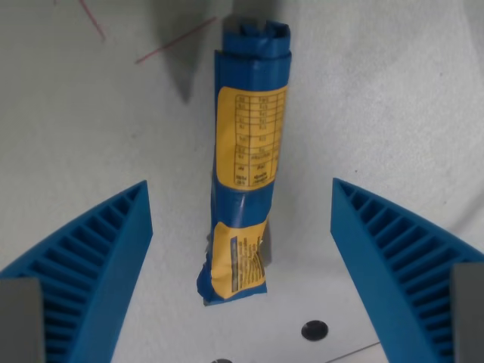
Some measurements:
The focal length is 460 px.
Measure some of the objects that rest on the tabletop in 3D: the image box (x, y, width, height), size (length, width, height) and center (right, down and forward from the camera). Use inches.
blue rolled plastic packet: [197, 21, 94, 283]; [5.8, 1.4, 1.4]; [0.0, -0.1, 9.3] in

